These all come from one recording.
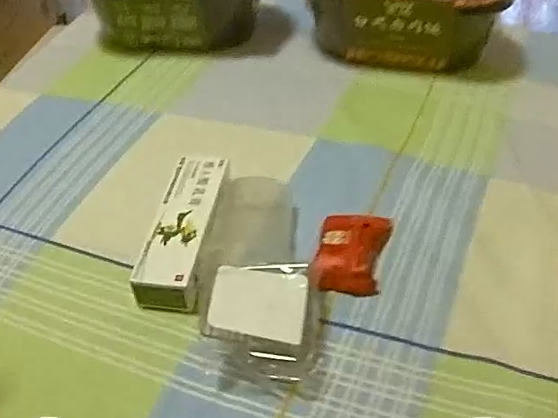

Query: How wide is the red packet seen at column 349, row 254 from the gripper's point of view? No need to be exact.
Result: Roughly 4 cm.
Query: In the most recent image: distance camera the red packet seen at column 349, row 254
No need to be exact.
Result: Roughly 39 cm.
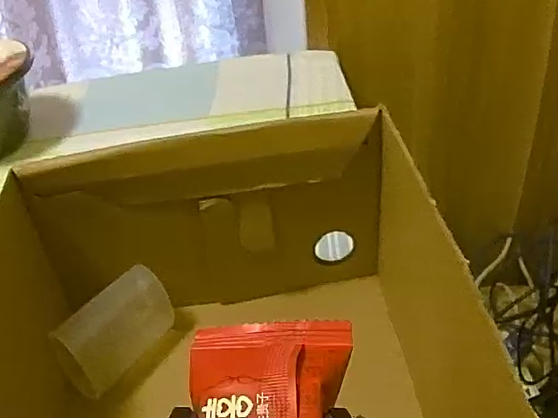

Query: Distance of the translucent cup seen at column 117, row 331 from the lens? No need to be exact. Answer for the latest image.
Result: Roughly 36 cm.
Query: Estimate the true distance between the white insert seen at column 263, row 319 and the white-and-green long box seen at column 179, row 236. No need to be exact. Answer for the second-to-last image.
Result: Roughly 9 cm.
